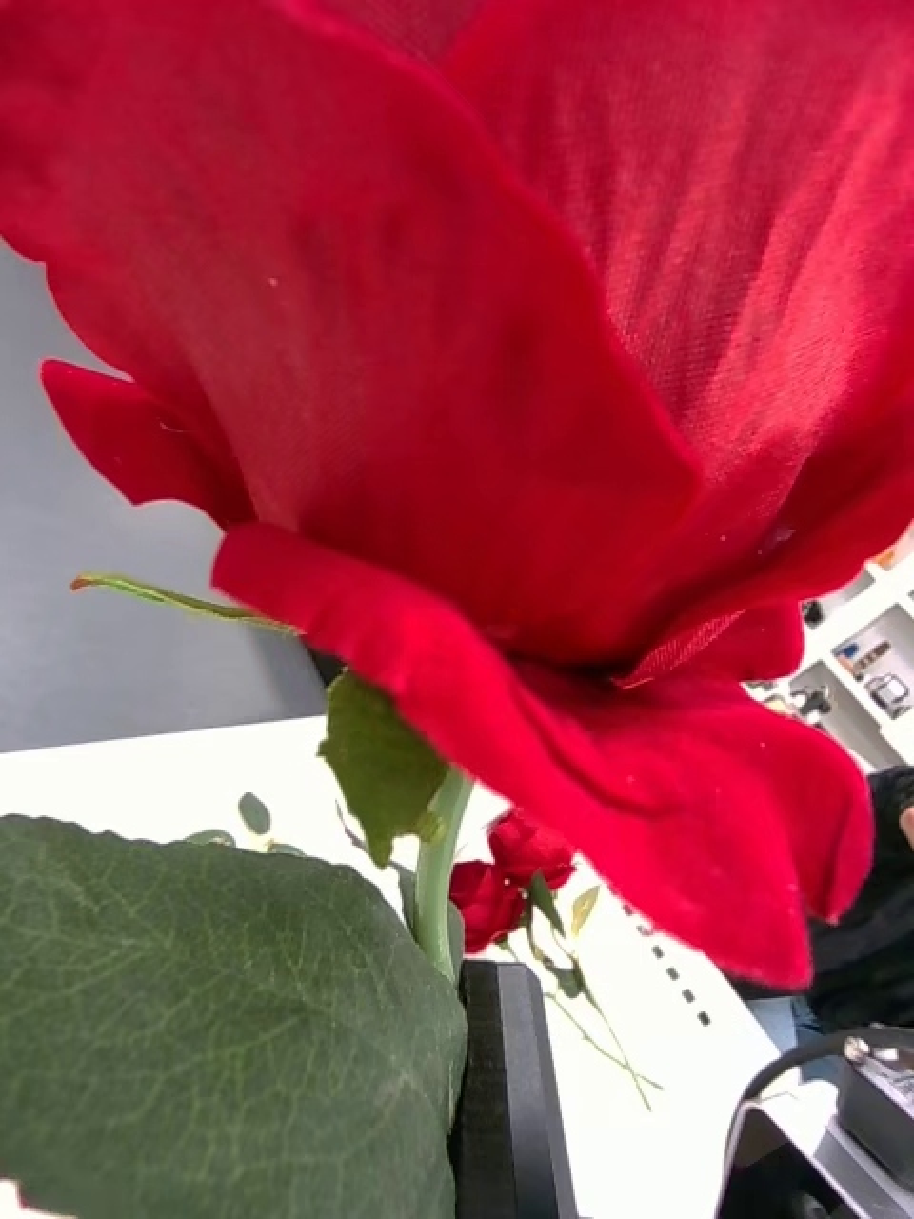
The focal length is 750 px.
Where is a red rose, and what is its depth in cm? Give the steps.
Pixel: (486, 903)
Endpoints: (476, 862), (499, 938)
Size in the image = √((499 - 476)² + (938 - 862)²) = 79 px
True size ≈ 6.7 cm
Distance = focal length × true size / size in the image = 750 × 6.7 / 79 = 63.6 cm
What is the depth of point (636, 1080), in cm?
71.4
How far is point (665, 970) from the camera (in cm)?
77.8
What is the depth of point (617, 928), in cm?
79.9
